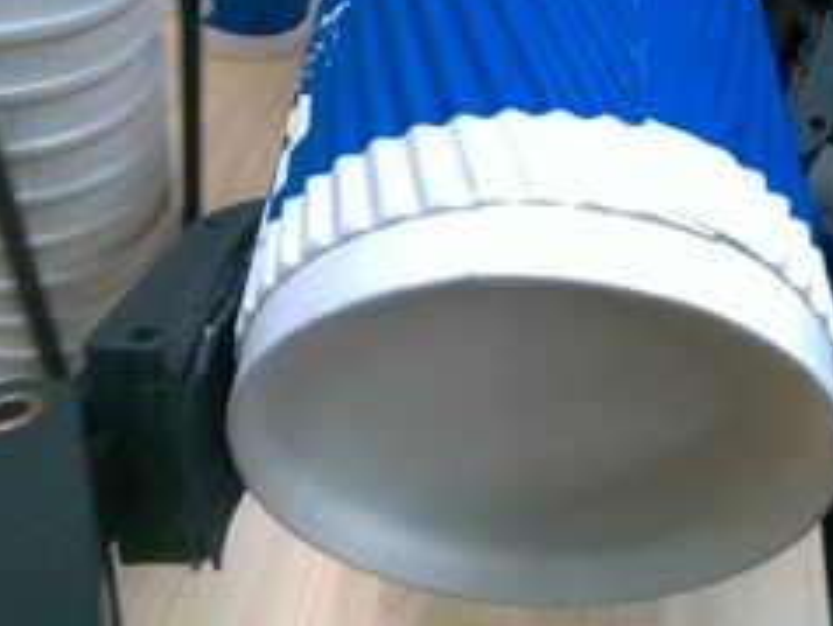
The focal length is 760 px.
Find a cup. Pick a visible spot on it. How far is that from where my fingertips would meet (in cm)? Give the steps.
Where the fingertips would meet: pixel (513, 257), depth ≈ 11.4 cm
Cup: pixel (547, 99), depth ≈ 6.7 cm
Forward = object depth − fingertip depth = 6.7 − 11.4 = -4.7 cm
Right of the fingertips ≈ -0.1 cm
Down from the fingertips ≈ -1.7 cm
Total distance = √(forward² + right² + down²) = √((-4.7)² + (-0.1)² + (-1.7)²) = 5.0 cm
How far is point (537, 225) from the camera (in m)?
0.06
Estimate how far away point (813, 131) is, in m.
0.15
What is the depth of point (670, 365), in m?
0.07
